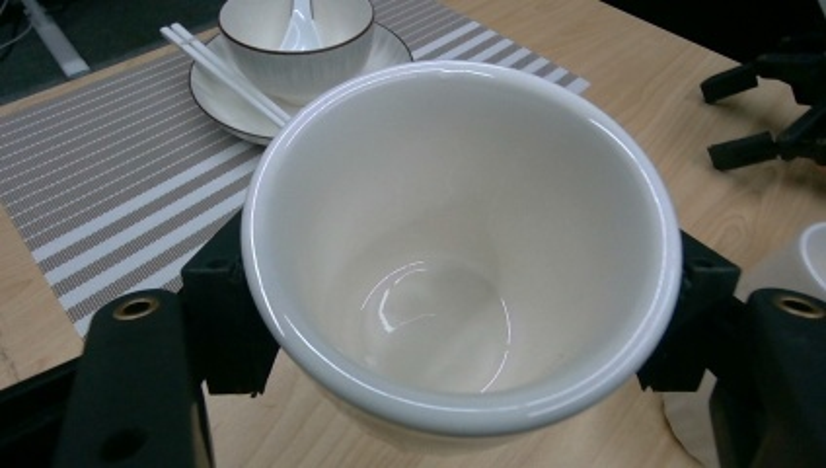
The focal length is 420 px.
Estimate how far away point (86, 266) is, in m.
0.268
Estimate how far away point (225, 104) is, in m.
0.342
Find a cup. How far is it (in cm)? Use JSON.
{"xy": [458, 244], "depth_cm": 12.9}
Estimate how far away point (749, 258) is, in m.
0.299
